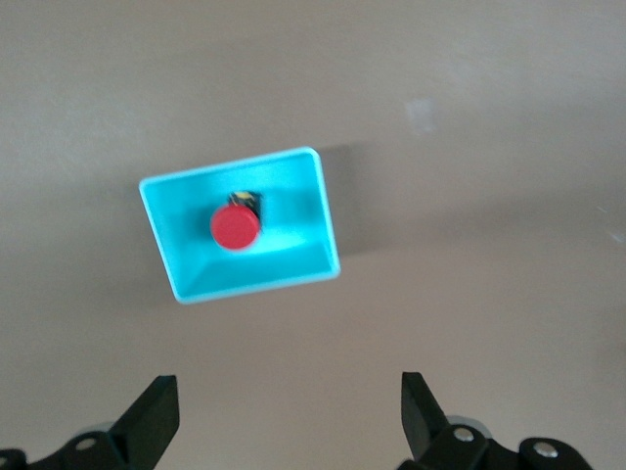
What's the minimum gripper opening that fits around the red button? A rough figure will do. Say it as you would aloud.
thirty-eight millimetres

